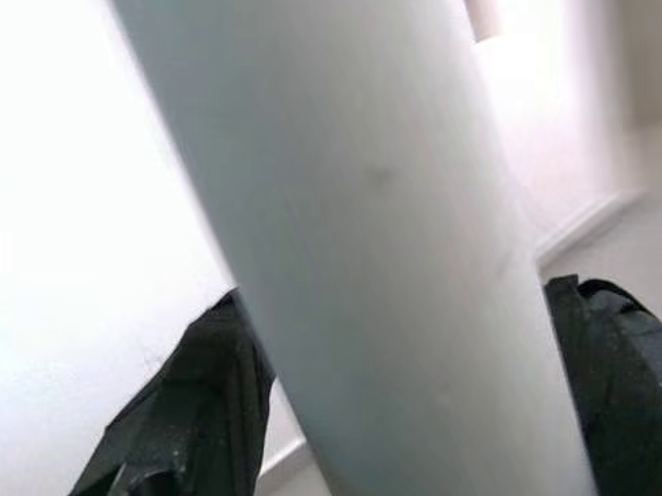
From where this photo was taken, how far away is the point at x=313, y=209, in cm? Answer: approx. 5.5 cm
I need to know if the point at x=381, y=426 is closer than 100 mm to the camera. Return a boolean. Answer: true
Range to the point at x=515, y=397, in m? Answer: approx. 0.060 m
